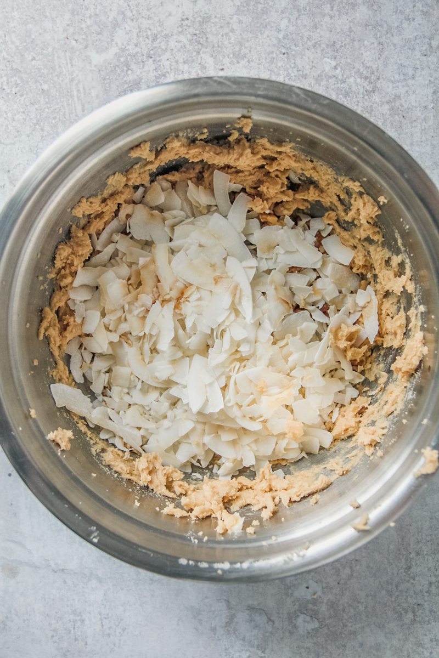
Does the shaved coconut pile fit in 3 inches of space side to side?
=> no
